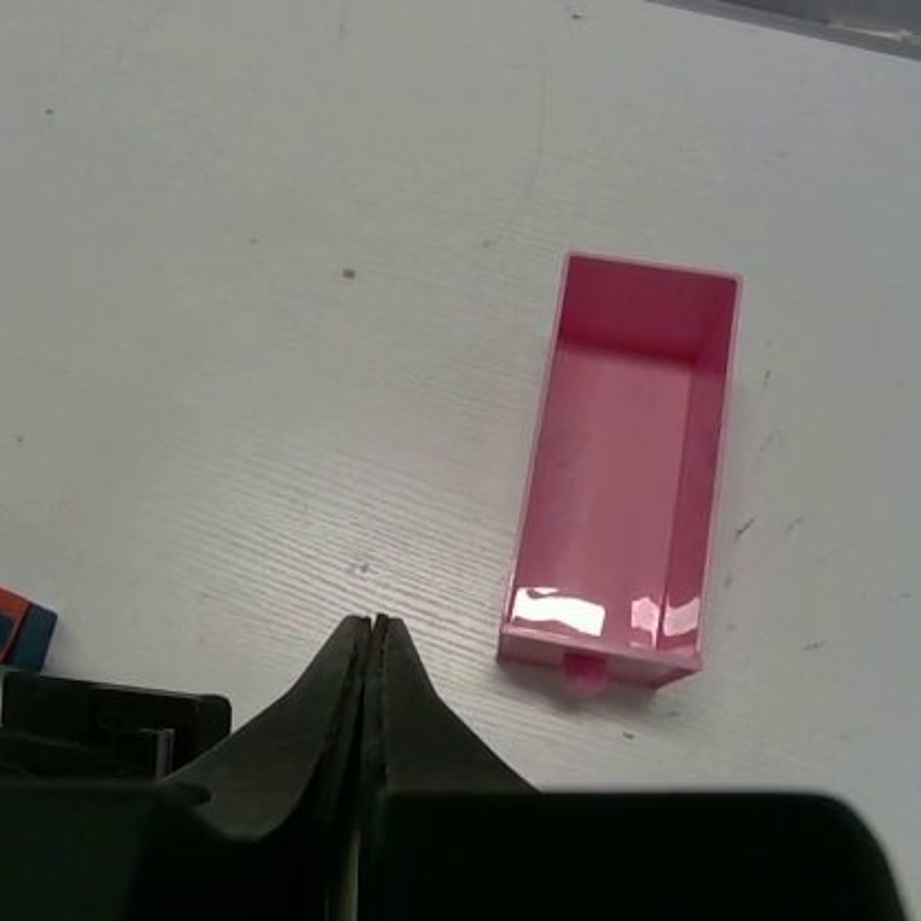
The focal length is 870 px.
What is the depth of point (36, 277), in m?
0.46
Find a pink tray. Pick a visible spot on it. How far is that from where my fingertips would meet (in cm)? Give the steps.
Where the fingertips would meet: pixel (374, 639), depth ~ 14.9 cm
Pink tray: pixel (626, 478), depth ~ 40.8 cm
Forward = object depth - fingertip depth = 40.8 - 14.9 = 25.9 cm
Right of the fingertips ~ 10.7 cm
Down from the fingertips ~ -4.7 cm
Distance = sqrt(forward**2 + right**2 + down**2) = sqrt(25.9**2 + 10.7**2 + (-4.7)**2) = 28.4 cm
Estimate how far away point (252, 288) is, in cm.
45.1
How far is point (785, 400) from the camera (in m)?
0.42
